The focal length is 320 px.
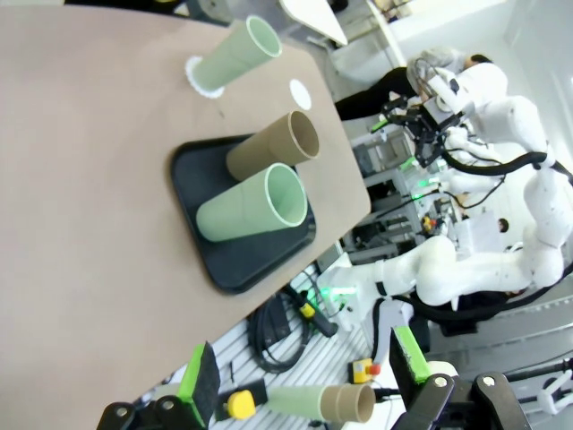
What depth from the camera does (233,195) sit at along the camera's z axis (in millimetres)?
438

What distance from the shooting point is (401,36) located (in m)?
3.172

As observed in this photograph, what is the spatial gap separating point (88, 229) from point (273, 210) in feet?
0.776

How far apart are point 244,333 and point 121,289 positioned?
395 millimetres

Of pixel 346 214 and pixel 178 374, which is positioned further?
pixel 346 214

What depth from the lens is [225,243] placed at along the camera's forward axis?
53.7 centimetres

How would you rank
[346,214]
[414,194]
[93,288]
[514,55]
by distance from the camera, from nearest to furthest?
[93,288] < [346,214] < [414,194] < [514,55]

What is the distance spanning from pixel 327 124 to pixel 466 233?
5.871 ft

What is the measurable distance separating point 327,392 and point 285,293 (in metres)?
0.299

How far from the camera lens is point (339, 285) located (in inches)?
38.94

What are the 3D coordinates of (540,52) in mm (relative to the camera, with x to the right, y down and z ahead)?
(2915, -1929, 2546)

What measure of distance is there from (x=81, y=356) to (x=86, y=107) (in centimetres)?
33.0

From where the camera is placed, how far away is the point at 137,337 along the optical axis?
14.69 inches

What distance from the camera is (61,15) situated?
0.350 m

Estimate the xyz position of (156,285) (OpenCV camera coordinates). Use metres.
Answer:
(-0.178, 0.089, 0.418)

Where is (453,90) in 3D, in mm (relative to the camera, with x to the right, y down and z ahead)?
(301, -235, 503)

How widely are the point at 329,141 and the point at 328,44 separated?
3.241m

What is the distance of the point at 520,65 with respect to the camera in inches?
118.84

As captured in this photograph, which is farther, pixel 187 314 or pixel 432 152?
pixel 432 152

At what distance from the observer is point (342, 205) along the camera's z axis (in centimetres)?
90.7

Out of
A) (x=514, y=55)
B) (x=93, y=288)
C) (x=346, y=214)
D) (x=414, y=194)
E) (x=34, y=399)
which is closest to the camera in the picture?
(x=34, y=399)

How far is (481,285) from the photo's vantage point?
75.2 centimetres

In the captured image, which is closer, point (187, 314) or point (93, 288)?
point (93, 288)
